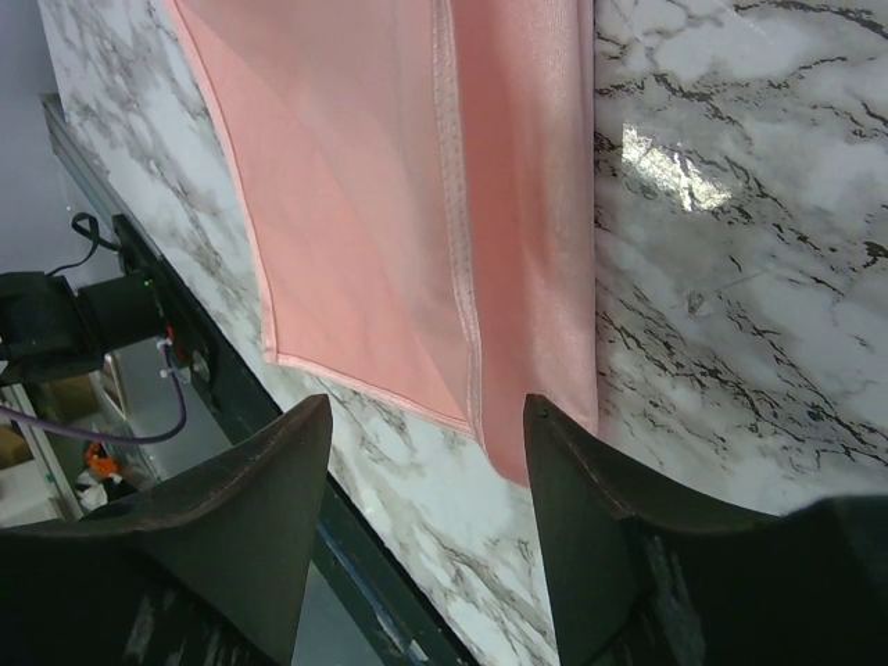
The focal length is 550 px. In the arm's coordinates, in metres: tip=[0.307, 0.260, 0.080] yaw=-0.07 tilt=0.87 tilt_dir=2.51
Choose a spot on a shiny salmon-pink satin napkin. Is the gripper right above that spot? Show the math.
Shiny salmon-pink satin napkin: pixel (405, 138)
Where the gripper would land: (550, 339)
Gap right in the image ~ -0.066 m
Gap up in the image ~ 0.061 m
Image right, in the arm's axes = (cos(yaw), sin(yaw)) = (cos(-0.07), sin(-0.07)) = (0.998, -0.070)
Image up, in the arm's axes = (-sin(yaw), cos(yaw)) = (0.070, 0.998)
Move = gap right * image right + gap up * image up = -0.066 * (0.998, -0.070) + 0.061 * (0.070, 0.998) = (-0.062, 0.065) m
New position = tip + move = (0.307, 0.260) + (-0.062, 0.065) = (0.245, 0.325) m
Length of the move = sqrt((-0.062)**2 + 0.065**2) = 0.090 m
Lined up (within 0.02 m)? 0.090 >= 0.02, so no
